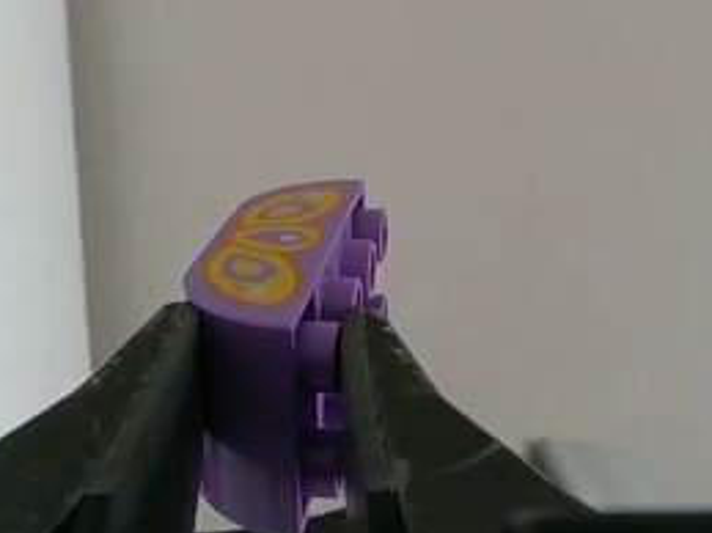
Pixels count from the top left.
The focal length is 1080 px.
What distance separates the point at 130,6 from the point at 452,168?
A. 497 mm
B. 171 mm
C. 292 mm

C

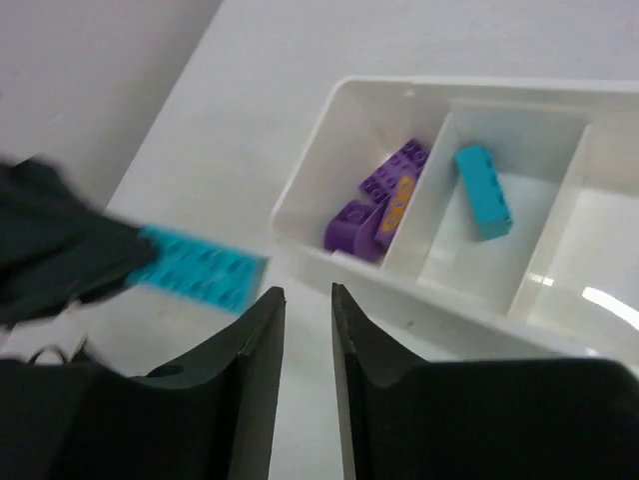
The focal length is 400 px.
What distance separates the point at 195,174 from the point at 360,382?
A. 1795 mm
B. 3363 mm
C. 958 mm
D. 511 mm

D

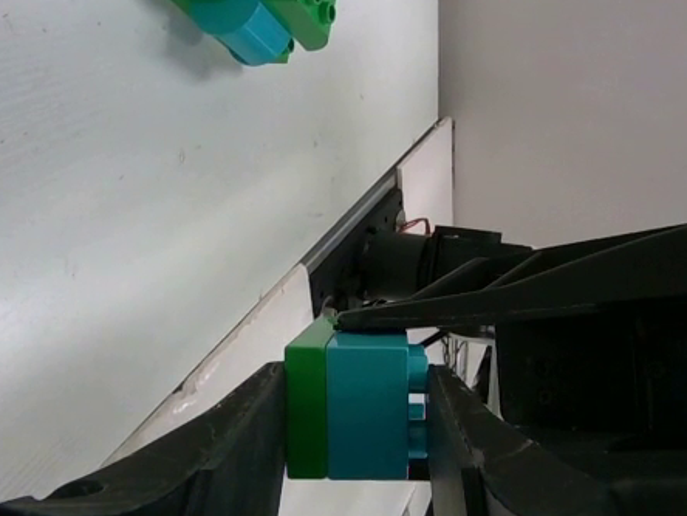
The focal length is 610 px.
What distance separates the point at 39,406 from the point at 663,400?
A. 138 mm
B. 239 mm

B

